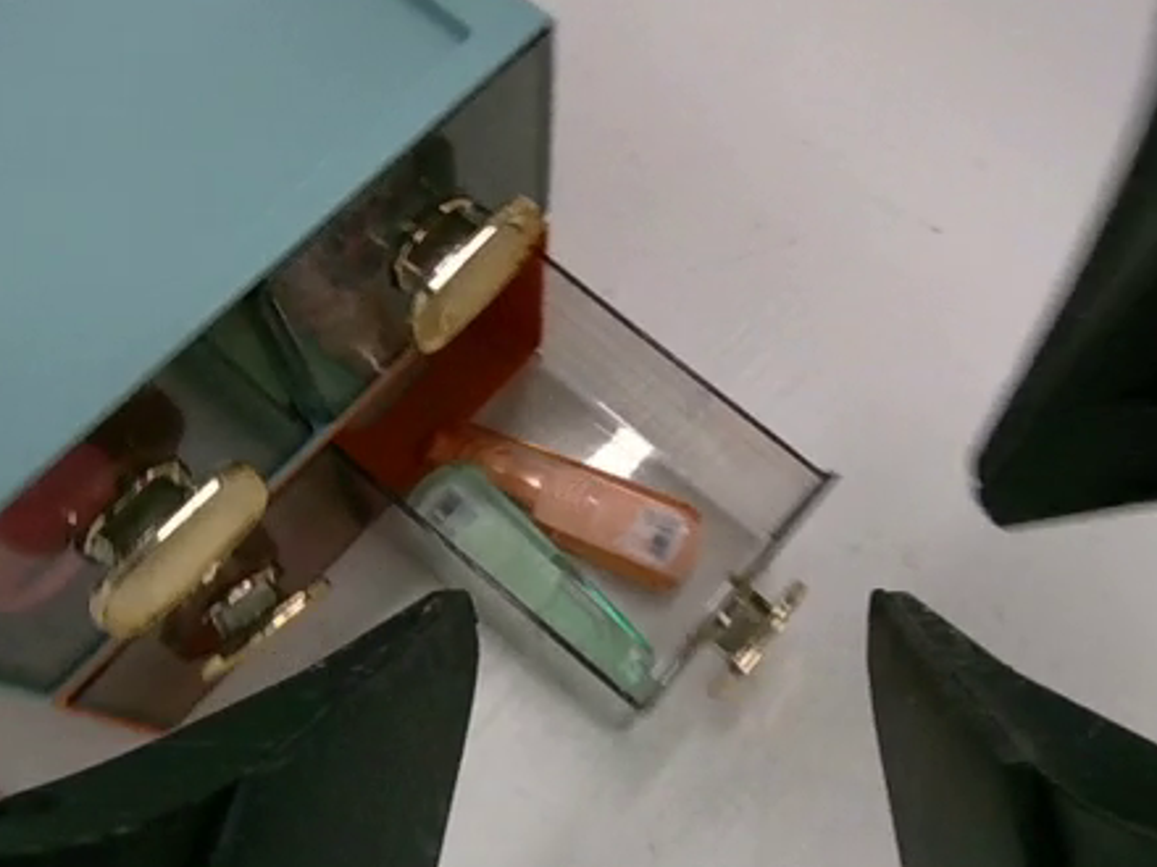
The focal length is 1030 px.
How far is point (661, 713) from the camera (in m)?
0.310
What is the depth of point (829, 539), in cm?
33.5
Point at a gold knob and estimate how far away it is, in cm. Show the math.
Position in the image: (461, 256)
Endpoints: (411, 305), (518, 197)
Apparent size = √((518 - 411)² + (305 - 197)²) = 152 px
Real size ≈ 3.3 cm
Distance = focal length × real size / apparent size = 1030 × 3.3 / 152 = 22.4 cm
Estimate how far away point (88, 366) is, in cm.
16.9
